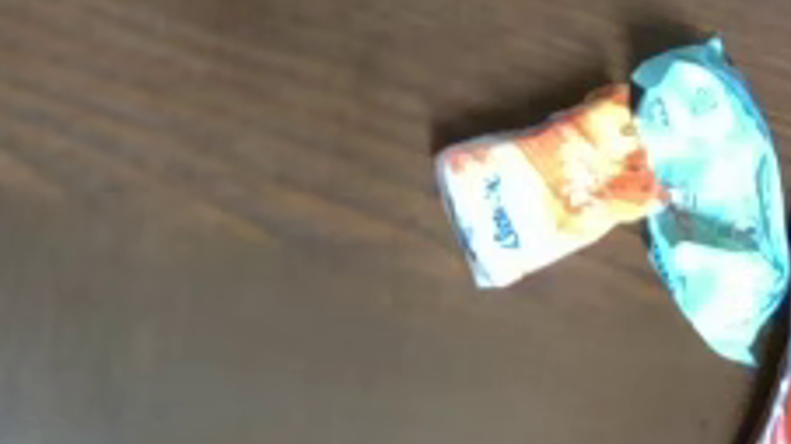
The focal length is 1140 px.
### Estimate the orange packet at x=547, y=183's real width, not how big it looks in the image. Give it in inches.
1.8

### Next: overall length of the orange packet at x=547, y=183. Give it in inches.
2.8

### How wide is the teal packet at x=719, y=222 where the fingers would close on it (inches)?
1.6

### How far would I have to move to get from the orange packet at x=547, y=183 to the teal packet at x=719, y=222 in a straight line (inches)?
2.6

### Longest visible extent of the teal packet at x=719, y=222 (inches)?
4.4

